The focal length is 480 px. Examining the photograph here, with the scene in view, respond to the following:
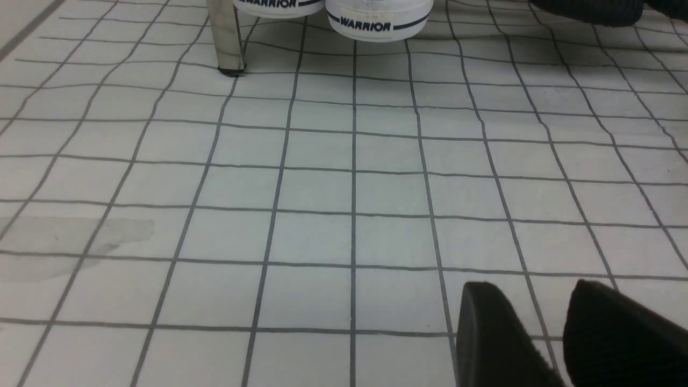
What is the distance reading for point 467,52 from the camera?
50.2 centimetres

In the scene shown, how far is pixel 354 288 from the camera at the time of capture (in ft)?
0.880

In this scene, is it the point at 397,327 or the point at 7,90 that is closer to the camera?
the point at 397,327

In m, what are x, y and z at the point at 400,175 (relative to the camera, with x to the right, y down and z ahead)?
(0.039, -0.017, 0.345)

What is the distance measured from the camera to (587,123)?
407 mm

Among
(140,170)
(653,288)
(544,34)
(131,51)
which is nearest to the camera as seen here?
(653,288)

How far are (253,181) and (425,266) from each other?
132 millimetres

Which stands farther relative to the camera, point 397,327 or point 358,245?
point 358,245

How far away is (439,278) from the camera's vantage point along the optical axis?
27.7 cm

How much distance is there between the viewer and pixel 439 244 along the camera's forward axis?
29.6 cm

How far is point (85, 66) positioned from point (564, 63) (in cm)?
46.1

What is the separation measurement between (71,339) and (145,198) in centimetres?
10.5

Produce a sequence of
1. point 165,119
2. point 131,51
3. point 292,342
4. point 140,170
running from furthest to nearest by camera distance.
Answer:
point 131,51 → point 165,119 → point 140,170 → point 292,342

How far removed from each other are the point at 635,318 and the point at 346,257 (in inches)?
7.81

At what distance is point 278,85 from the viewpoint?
0.435m

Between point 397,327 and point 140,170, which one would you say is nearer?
point 397,327

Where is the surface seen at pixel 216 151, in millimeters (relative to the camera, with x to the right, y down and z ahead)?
(-96, -35, 357)

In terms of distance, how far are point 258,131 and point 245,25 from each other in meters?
0.206

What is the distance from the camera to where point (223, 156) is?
0.354m

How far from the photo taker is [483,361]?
8.1cm

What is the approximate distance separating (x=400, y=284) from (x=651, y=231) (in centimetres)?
17.2

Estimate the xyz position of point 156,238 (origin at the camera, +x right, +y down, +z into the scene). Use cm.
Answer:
(-11.3, 2.3, 29.1)

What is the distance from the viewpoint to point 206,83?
43.4 cm
